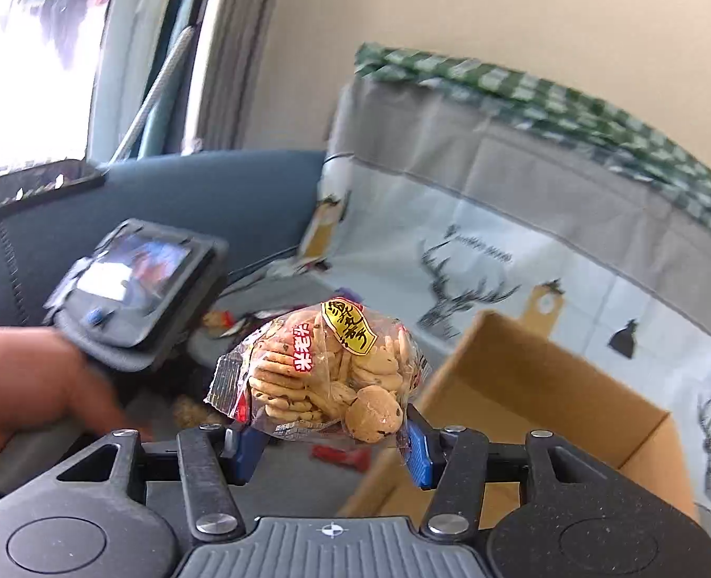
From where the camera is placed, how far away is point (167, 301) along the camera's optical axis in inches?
7.16

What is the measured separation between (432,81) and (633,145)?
38.9 centimetres

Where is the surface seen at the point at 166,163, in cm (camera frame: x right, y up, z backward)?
(-23.8, 16.4, -44.2)

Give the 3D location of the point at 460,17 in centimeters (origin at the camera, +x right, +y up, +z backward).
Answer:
(25.4, 64.0, -73.6)

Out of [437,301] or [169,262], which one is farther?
[437,301]

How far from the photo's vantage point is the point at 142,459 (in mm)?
76

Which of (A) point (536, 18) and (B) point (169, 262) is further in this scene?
(A) point (536, 18)

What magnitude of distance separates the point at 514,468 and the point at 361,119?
71.3 centimetres

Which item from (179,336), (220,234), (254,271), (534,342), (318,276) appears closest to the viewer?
(179,336)

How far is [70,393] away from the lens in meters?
0.15

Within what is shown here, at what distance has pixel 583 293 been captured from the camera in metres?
0.60

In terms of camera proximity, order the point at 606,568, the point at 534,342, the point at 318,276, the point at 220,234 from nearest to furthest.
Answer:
the point at 606,568 < the point at 534,342 < the point at 220,234 < the point at 318,276

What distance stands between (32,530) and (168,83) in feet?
3.10

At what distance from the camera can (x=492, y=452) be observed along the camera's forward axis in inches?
3.41

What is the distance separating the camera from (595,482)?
60mm

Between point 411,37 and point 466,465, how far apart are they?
976 mm

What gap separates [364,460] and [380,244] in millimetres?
442

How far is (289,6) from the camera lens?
2.901 ft

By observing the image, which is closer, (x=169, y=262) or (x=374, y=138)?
(x=169, y=262)

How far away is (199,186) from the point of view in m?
0.45

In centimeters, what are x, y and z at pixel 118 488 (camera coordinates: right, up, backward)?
(-4.5, -3.7, -5.8)

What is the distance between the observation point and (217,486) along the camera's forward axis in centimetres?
6.5

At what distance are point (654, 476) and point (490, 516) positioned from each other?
0.24 metres
